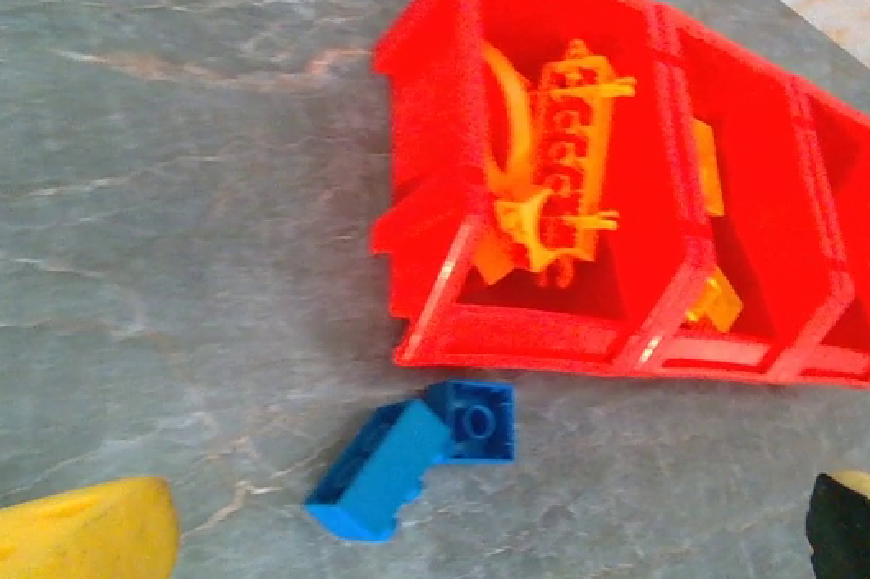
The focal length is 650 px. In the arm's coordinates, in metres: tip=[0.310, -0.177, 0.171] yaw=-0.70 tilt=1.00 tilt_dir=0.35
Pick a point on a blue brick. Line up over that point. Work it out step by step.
Blue brick: pixel (376, 476)
Spot straight below the gripper: (202, 513)
Gap right in the picture: about 0.047 m
Gap up in the picture: about 0.012 m
Picture right, in the arm's axes = (cos(yaw), sin(yaw)) = (cos(-0.70), sin(-0.70)) = (0.765, -0.644)
Picture up, in the arm's axes = (-sin(yaw), cos(yaw)) = (0.644, 0.765)
Move = gap right * picture right + gap up * picture up = 0.047 * (0.765, -0.644) + 0.012 * (0.644, 0.765) = (0.044, -0.021) m
Goal = tip + move = (0.310, -0.177) + (0.044, -0.021) = (0.354, -0.198) m
Distance to move = sqrt(0.044^2 + (-0.021)^2) = 0.049 m
Lined up before moving (within 0.02 m)? 0.049 >= 0.02, so no
